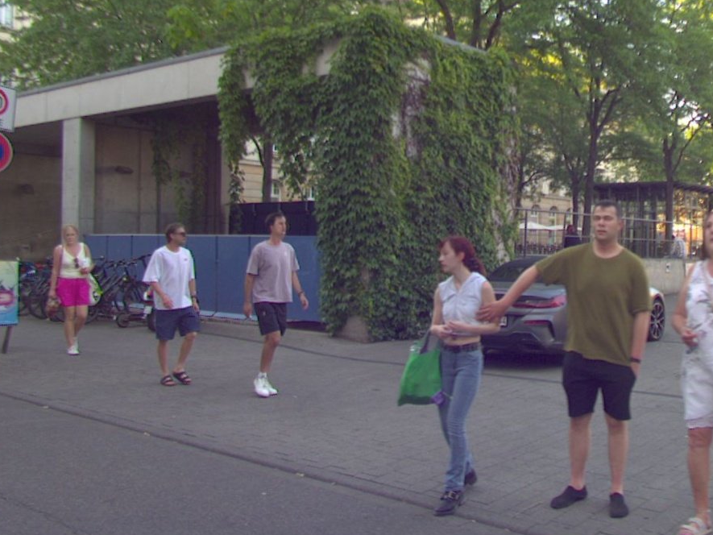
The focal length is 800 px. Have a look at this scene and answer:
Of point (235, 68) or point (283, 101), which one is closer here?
point (283, 101)

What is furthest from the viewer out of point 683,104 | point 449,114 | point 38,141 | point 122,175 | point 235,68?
point 38,141

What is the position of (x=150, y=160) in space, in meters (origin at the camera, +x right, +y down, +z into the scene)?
(-5.00, -2.61, 21.09)

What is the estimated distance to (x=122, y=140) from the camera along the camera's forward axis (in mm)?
20596

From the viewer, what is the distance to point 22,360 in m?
11.5

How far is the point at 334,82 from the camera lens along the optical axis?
41.9 feet

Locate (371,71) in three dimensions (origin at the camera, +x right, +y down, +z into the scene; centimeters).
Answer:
(26, -294, 1242)

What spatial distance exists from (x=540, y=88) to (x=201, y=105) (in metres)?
7.13

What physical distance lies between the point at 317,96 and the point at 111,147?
731 cm

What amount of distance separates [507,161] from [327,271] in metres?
4.20

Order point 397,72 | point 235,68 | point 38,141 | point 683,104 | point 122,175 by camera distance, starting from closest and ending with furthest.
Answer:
point 397,72, point 235,68, point 122,175, point 683,104, point 38,141

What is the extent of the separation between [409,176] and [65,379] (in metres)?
5.83

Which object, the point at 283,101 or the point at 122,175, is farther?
the point at 122,175

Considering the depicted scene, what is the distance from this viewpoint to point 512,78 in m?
15.2

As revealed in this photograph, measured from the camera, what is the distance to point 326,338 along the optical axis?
520 inches

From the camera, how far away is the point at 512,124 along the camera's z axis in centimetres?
1525

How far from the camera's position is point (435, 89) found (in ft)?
44.6

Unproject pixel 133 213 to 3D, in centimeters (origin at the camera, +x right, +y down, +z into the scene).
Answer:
(-532, -132, 2084)

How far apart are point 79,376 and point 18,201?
19.3 m

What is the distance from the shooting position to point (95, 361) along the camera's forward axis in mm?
11478

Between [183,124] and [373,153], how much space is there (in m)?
9.27

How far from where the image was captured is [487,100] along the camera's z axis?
47.8 ft

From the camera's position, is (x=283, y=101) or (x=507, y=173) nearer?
(x=283, y=101)
